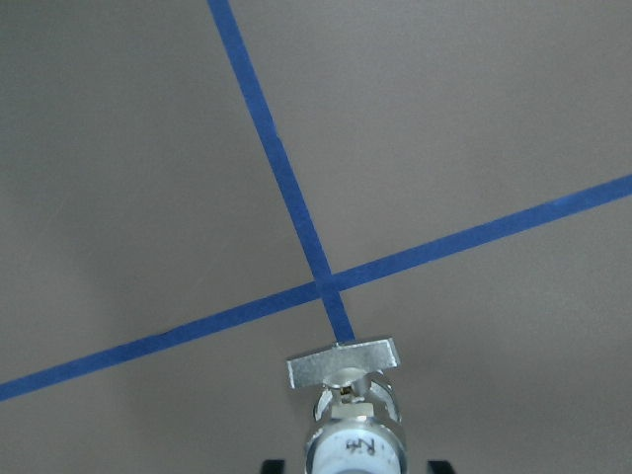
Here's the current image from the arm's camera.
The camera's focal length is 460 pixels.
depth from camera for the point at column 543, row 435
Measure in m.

0.249 m.

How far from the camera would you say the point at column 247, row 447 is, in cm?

26.5 cm.

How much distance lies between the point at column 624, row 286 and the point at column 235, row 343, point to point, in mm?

209 mm.

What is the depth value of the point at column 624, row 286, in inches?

9.2 in.

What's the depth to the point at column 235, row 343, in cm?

25.7 cm.

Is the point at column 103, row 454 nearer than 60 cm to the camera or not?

Yes.

